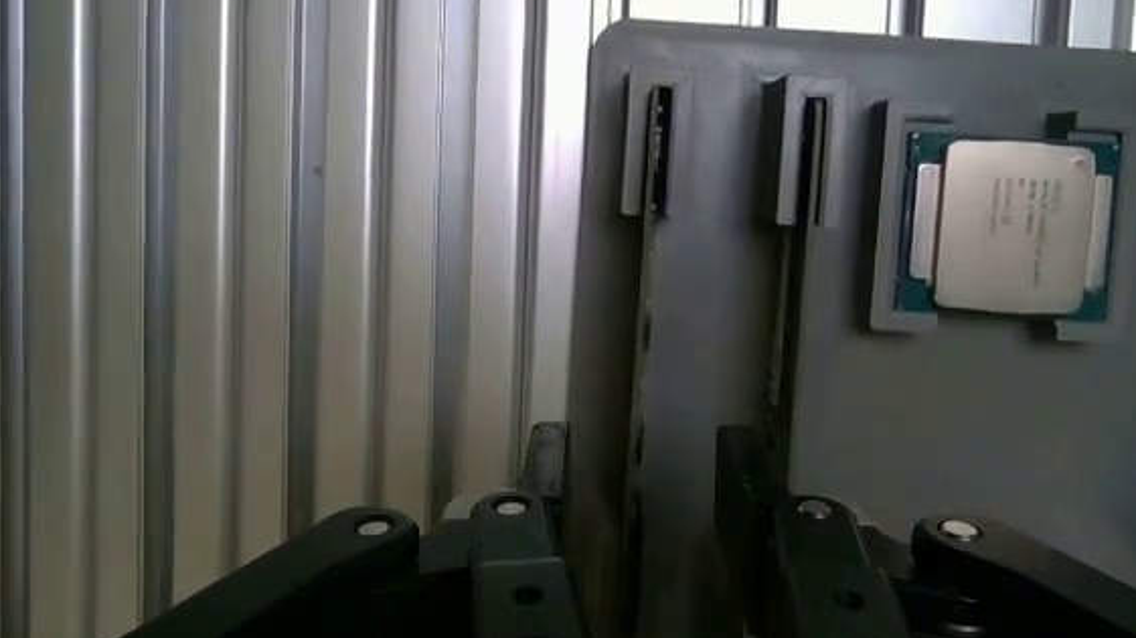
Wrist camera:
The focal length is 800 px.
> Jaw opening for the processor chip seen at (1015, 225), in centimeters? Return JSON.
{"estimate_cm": 3.8}
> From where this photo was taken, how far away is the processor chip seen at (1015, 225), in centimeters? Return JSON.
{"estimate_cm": 19.5}
